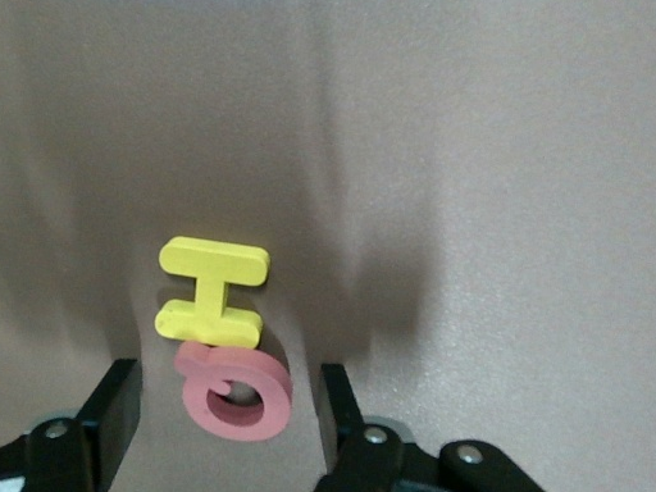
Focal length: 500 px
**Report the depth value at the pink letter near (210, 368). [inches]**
The depth of the pink letter near (210, 368) is 5.4 in.

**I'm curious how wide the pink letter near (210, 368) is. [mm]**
The pink letter near (210, 368) measures 30 mm across.

